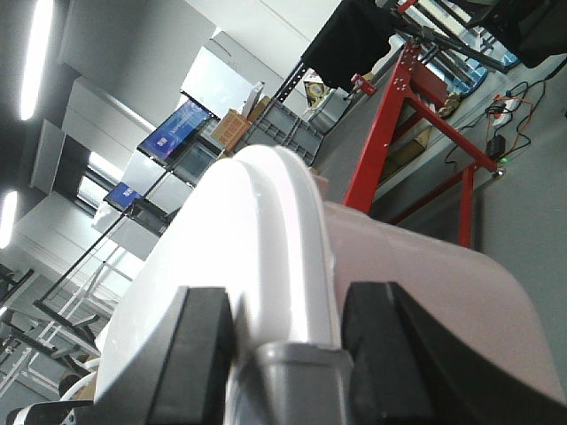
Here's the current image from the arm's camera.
pixel (544, 261) observed depth	1.57 m.
pixel (191, 199) camera depth	0.26 m.
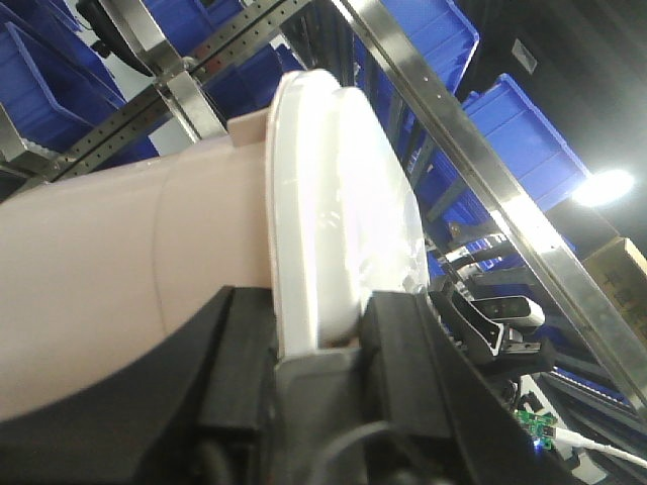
the white bin at (102, 263) observed depth	0.13 m.
pixel (16, 109) camera depth	1.48 m.
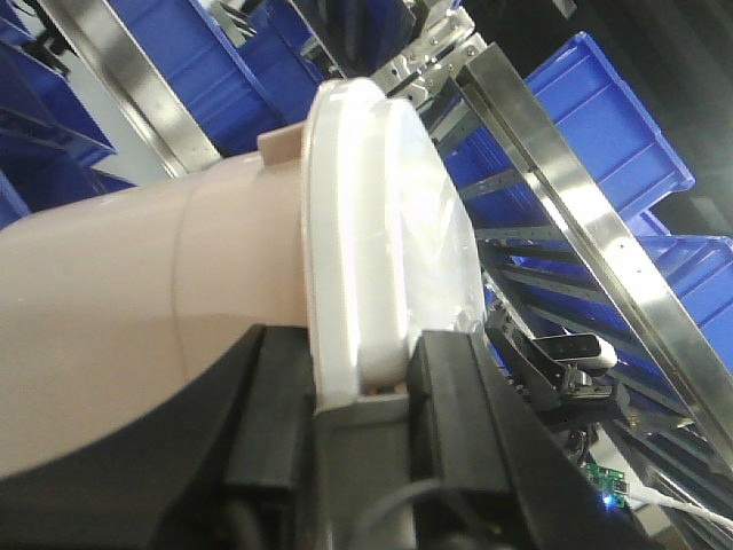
the large off-white plastic bin at (125, 309) observed depth	0.15 m.
pixel (238, 446) camera depth	0.08 m.
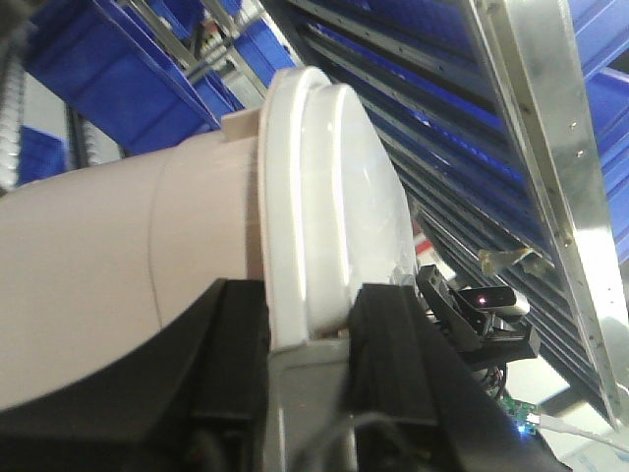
pixel (25, 235) observed depth	0.17 m.
pixel (28, 407) camera depth	0.06 m.
